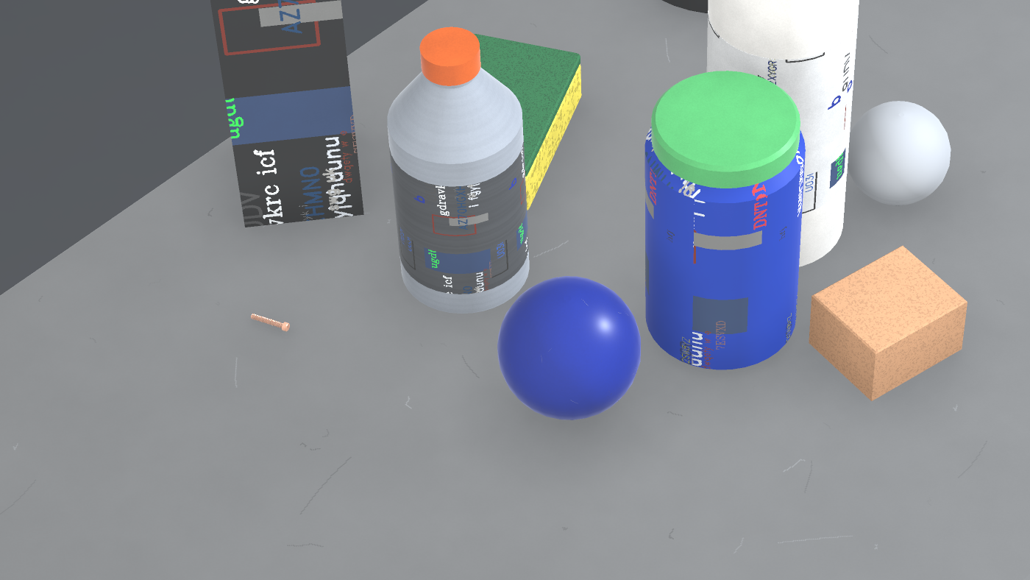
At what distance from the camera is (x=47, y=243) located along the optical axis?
2.53 m

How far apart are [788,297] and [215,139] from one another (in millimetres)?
1317

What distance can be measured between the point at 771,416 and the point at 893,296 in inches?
3.48

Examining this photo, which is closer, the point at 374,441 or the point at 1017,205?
the point at 374,441

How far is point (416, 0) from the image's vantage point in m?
2.76

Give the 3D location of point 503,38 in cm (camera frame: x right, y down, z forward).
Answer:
(-0.7, -14.8, 159.9)

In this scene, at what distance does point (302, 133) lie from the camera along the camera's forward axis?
1450 millimetres

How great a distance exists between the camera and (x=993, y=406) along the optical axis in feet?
4.55

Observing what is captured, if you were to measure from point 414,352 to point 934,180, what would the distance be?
0.971 ft

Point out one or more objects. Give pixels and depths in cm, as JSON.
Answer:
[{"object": "bottle", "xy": [459, 179], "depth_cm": 137.4}, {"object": "ball", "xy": [569, 348], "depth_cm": 133.8}]

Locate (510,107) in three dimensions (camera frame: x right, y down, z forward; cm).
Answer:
(-0.2, -9.3, 138.1)

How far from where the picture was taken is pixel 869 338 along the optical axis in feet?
4.50

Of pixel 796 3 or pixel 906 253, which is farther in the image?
pixel 906 253

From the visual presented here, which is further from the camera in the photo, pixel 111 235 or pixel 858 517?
pixel 111 235

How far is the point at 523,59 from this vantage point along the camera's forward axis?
153.6 centimetres

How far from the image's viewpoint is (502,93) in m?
1.38

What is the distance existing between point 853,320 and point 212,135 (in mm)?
1343

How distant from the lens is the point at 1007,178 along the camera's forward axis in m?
1.50
